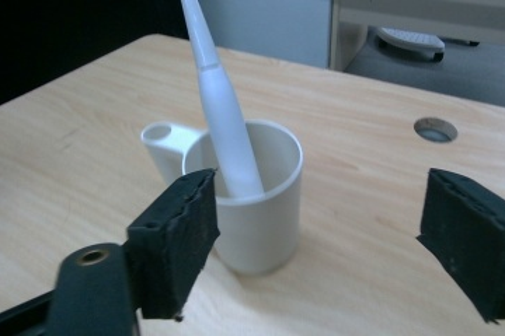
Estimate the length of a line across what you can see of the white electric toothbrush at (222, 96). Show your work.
True span ≈ 1.9 cm
Endpoints: (202, 102), (235, 93)
Span in pixels = √((235 − 202)² + (102 − 93)²) = 34 px
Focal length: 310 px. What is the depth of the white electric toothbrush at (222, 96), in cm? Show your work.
Depth = focal length × true span ÷ span in pixels = 310 × 1.9 ÷ 34 = 17.3 cm
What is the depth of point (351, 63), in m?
1.64
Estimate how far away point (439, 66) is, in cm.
159.5
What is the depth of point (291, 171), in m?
0.22
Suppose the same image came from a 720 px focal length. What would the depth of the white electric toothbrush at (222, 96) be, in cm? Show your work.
Depth = focal length × true span ÷ span in pixels = 720 × 1.9 ÷ 34 = 40.2 cm
